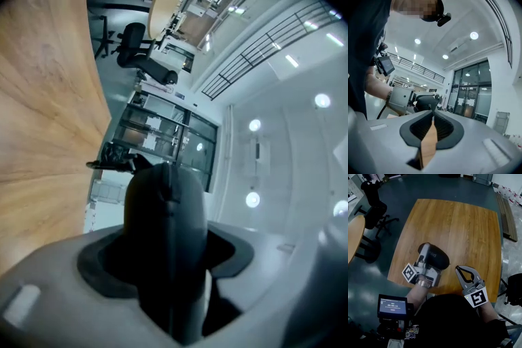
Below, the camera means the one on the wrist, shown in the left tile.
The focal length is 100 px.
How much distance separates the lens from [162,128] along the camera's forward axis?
11.244 feet

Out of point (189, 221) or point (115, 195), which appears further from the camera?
point (115, 195)

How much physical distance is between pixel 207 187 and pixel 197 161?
3.917 ft

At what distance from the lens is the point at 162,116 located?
3.364 metres

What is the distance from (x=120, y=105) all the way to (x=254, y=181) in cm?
484.2

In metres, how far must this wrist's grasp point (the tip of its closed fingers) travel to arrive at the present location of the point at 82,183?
0.679

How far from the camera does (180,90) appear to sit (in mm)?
3367

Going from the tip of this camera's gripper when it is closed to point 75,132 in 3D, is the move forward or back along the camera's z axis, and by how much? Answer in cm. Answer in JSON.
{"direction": "forward", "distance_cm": 18.2}

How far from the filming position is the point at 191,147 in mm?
3905

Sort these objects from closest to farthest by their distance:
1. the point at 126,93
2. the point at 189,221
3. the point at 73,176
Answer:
the point at 189,221 → the point at 73,176 → the point at 126,93

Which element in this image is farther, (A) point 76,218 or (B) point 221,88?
(B) point 221,88

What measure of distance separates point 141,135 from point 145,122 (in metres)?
0.496

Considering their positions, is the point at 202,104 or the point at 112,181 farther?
the point at 202,104

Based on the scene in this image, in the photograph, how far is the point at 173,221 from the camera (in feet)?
0.219

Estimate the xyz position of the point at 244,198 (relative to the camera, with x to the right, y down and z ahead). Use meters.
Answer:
(2.496, 0.843, 3.218)

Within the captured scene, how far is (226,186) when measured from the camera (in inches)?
145.65

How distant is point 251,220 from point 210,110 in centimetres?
449.2

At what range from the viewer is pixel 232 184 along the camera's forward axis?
12.294 feet

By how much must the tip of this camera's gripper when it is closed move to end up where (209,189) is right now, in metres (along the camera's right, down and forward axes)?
(1.470, 0.575, 4.001)

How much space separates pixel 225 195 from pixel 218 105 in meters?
3.991

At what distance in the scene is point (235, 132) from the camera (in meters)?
4.021

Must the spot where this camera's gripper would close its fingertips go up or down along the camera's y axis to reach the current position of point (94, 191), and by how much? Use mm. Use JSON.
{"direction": "down", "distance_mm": 433}

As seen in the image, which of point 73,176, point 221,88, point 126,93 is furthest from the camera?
point 221,88

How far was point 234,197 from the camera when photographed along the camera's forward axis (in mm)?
3551

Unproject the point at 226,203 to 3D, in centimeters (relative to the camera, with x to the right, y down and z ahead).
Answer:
(202.7, 114.3, 373.4)

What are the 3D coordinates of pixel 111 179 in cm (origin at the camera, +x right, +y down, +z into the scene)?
(-173.6, 16.9, 255.5)

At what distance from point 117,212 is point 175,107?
167.48 inches
